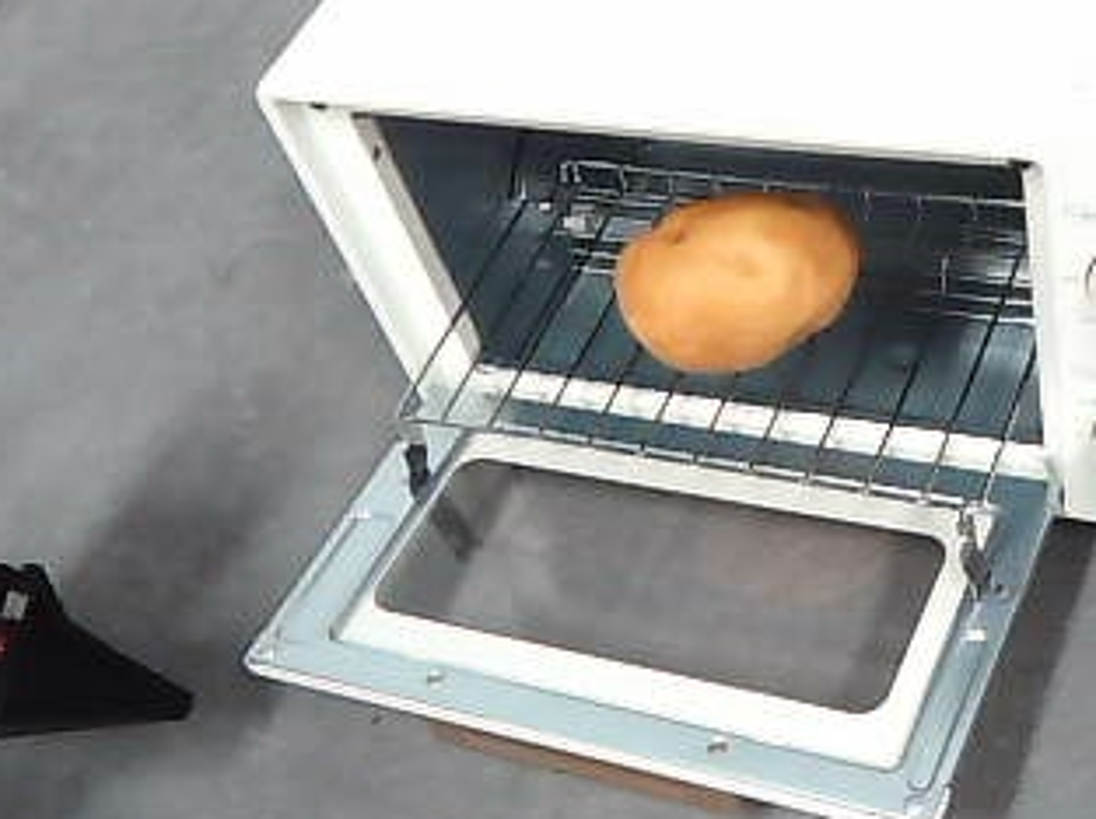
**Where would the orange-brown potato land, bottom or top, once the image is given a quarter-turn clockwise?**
Bottom.

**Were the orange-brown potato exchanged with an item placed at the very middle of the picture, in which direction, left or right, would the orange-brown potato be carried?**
Left.

